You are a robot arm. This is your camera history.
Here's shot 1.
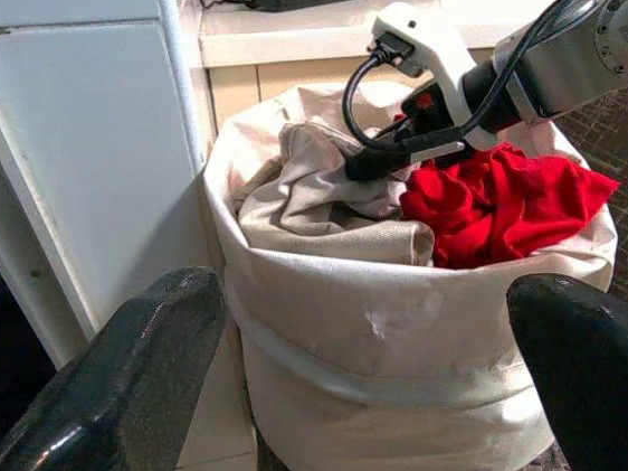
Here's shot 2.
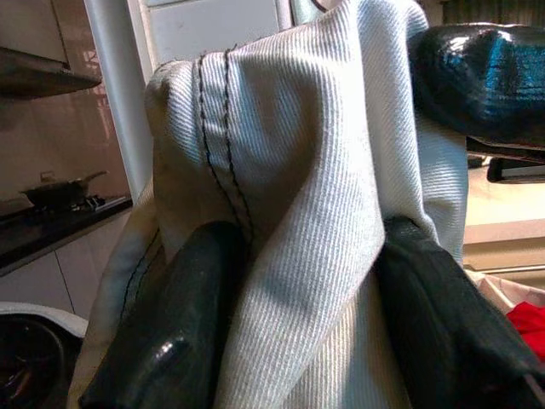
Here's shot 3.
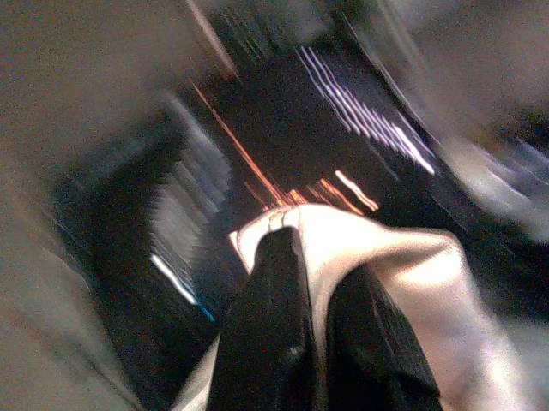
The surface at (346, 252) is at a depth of 76 mm.
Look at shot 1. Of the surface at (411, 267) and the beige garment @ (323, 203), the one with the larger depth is the beige garment @ (323, 203).
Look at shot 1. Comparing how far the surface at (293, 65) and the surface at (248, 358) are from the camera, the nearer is the surface at (248, 358).
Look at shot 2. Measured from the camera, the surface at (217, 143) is 81 mm away.
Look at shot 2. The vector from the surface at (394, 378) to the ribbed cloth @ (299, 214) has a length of 42 mm.
